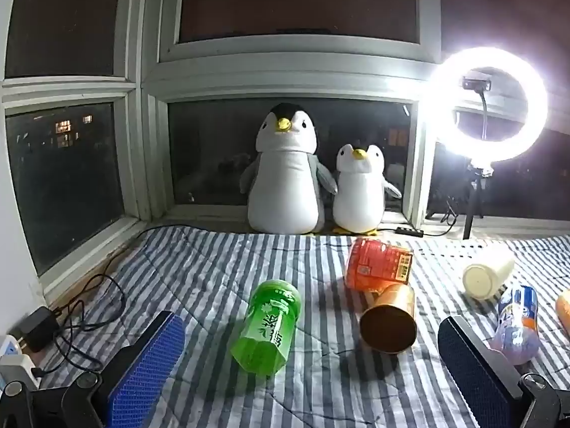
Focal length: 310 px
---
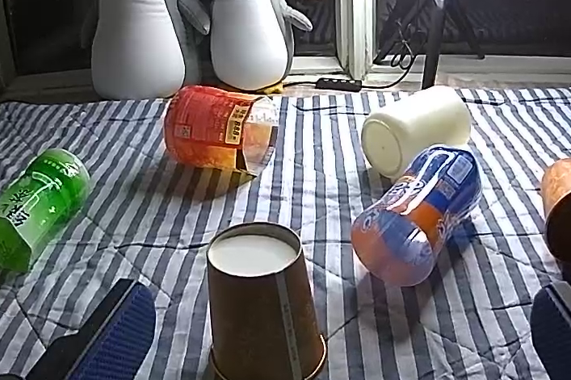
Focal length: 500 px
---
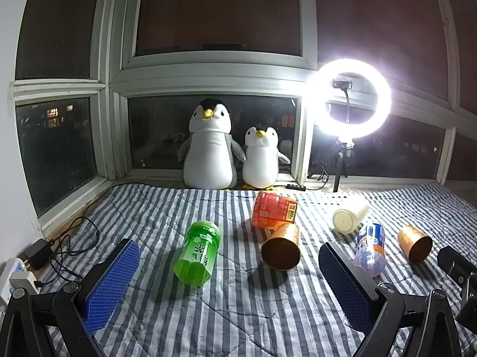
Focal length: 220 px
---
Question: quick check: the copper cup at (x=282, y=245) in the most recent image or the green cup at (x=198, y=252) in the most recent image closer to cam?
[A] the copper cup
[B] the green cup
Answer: B

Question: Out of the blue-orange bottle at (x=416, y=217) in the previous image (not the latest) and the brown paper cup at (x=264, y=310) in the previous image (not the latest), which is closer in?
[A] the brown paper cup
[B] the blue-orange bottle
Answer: A

